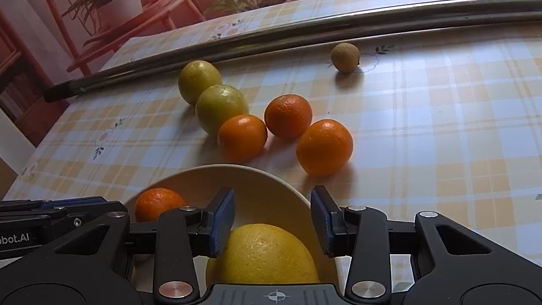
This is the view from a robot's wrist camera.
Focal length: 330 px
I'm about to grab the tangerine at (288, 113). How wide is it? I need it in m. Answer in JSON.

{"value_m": 0.037}

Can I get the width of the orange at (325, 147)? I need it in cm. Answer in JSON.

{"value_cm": 3.9}

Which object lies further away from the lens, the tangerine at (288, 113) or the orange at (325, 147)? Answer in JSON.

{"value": "tangerine"}

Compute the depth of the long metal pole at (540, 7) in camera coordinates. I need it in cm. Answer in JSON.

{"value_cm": 22.8}

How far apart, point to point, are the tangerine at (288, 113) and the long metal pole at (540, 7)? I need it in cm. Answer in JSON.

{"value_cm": 27.3}

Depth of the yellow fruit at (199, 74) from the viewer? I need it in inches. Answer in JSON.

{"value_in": 12.7}

